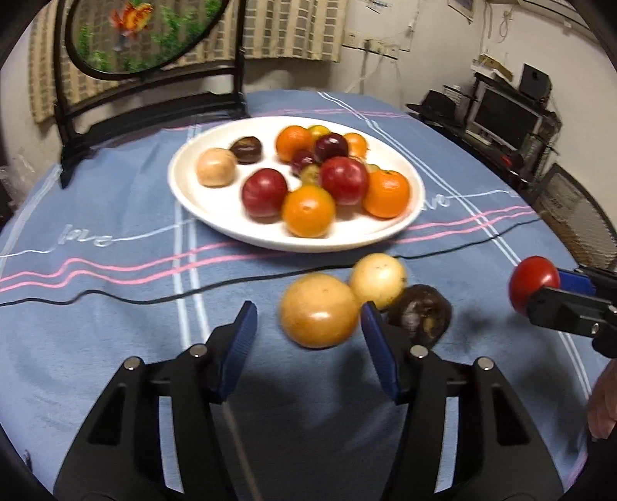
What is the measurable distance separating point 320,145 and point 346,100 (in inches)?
15.98

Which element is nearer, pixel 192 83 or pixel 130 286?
pixel 130 286

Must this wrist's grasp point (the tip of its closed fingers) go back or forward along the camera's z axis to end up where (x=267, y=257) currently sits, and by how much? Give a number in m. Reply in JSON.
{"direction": "forward", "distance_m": 0.036}

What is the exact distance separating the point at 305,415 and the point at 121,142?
1.592 ft

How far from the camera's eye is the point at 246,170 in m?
0.24

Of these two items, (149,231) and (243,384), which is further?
(149,231)

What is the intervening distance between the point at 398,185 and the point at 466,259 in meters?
0.10

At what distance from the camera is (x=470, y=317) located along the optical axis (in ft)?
0.48

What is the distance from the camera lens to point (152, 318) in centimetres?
12.3

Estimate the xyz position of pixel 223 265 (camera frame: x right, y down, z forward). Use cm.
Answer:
(-5.9, 1.4, 15.6)

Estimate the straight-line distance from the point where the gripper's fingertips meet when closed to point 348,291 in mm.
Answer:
24

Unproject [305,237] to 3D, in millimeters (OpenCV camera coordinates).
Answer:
(-2, -5, 169)

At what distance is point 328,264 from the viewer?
6.72 inches

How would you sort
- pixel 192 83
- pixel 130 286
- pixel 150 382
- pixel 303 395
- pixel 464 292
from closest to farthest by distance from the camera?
pixel 150 382 → pixel 303 395 → pixel 130 286 → pixel 464 292 → pixel 192 83

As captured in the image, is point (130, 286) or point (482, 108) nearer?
point (130, 286)

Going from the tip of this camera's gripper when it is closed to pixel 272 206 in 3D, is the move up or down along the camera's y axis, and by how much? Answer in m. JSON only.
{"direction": "up", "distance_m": 0.063}

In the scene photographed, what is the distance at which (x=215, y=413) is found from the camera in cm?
9.1

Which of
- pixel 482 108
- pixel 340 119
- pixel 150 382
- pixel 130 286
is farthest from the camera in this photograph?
pixel 482 108

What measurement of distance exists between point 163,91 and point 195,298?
1.04 metres

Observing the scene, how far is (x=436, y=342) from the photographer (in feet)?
0.38

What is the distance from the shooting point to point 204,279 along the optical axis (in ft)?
0.48

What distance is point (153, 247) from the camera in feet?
0.53

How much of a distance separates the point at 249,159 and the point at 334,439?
0.26 m

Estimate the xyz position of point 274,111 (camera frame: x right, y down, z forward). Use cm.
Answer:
(-6.3, -25.2, 39.5)

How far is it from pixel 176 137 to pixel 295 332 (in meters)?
0.36

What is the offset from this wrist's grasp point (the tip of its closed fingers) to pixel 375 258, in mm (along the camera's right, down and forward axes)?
(42, -26, 12)

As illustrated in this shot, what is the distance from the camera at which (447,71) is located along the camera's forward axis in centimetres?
100.5
